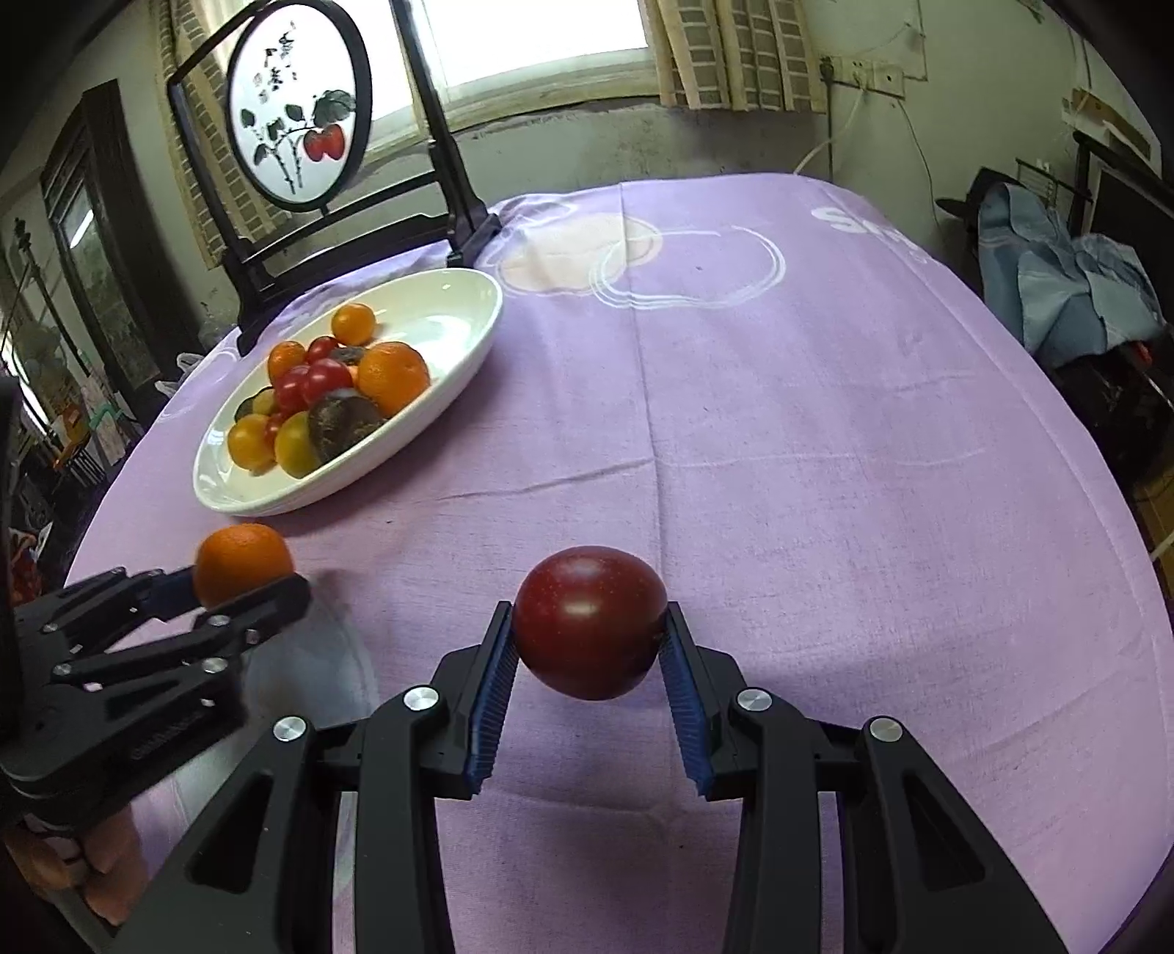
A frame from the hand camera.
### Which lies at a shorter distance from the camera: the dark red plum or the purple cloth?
The dark red plum

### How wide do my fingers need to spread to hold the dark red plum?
3.7 cm

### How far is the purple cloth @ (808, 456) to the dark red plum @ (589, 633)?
13.2 cm

